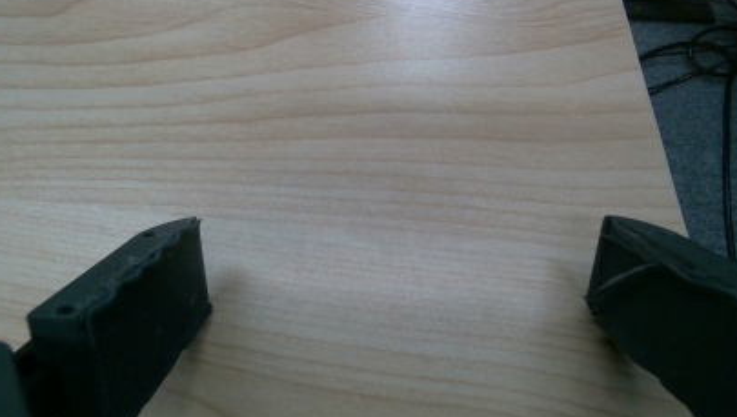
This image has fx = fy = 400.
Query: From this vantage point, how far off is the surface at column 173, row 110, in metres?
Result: 0.152 m.
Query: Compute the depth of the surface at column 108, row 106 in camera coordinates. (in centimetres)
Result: 15.3 cm.
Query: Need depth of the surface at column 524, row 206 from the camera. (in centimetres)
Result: 13.1 cm.
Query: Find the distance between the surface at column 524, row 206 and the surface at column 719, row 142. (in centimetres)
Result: 121.4 cm.
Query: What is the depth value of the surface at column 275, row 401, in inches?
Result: 4.3 in.
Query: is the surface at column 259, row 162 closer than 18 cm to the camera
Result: Yes.
